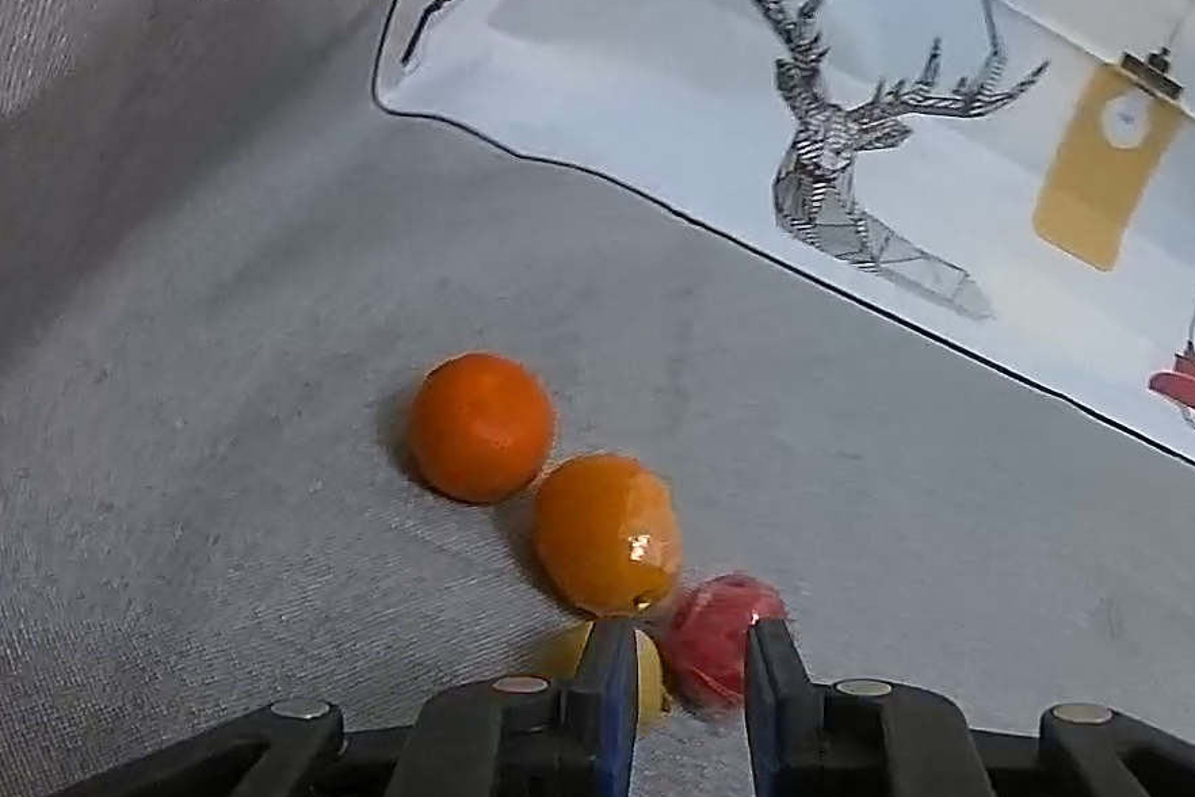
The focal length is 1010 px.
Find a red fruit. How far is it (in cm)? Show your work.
Pixel: (718, 633)
Endpoints: (680, 700), (742, 573)
Span in pixels = √((742 - 680)² + (700 - 573)²) = 141 px
Physical span ≈ 3.4 cm
Distance from the camera = focal length · physical span / span in pixels = 1010 · 3.4 / 141 = 24.4 cm
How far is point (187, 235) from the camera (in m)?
0.25
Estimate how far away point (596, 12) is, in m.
0.47
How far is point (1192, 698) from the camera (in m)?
0.33
